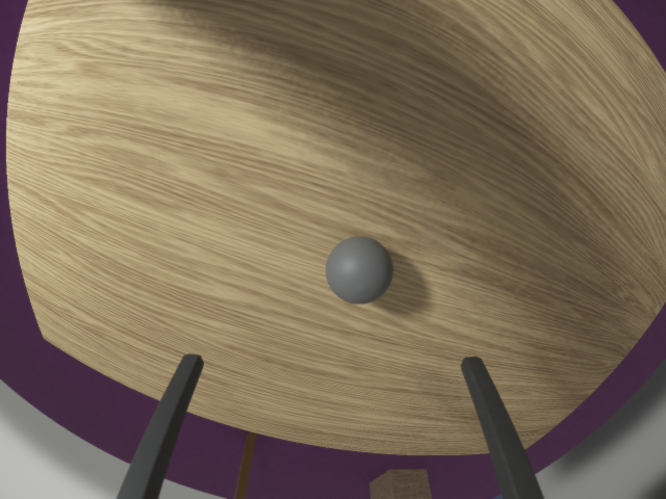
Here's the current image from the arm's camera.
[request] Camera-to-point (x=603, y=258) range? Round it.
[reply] roughly 19 cm
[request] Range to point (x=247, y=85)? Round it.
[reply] roughly 14 cm
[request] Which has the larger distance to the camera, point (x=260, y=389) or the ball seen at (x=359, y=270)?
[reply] point (x=260, y=389)
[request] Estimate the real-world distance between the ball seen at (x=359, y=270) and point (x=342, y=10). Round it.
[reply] roughly 14 cm
